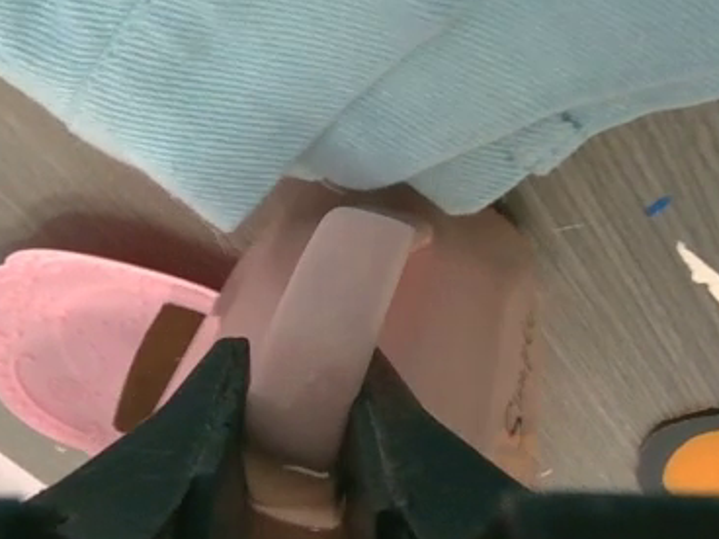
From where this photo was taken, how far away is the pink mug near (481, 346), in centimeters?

About 17.2 cm.

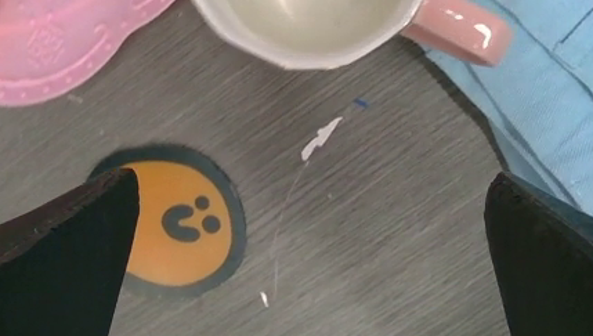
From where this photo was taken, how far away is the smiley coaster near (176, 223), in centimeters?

About 32.1 cm.

